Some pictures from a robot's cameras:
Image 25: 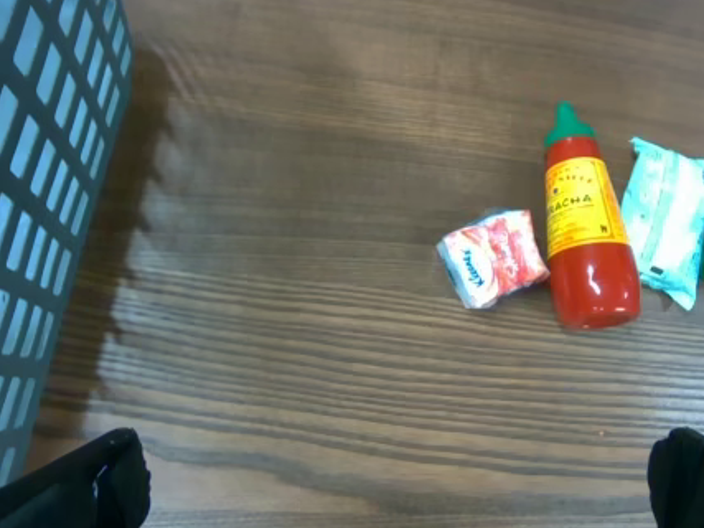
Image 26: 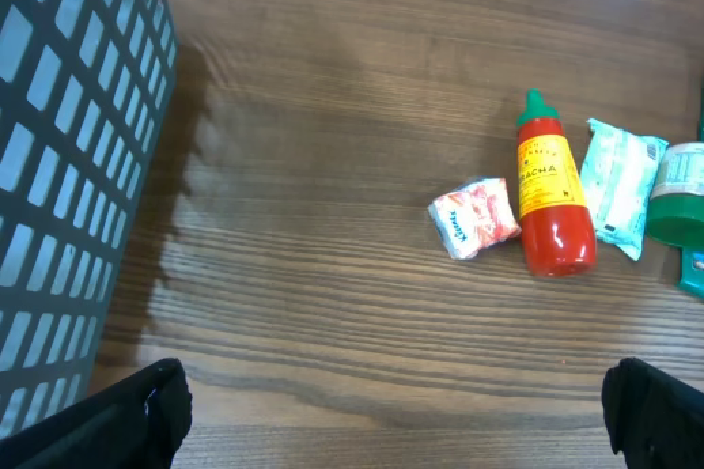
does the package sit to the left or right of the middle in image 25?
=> Right.
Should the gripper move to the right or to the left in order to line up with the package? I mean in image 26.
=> Right.
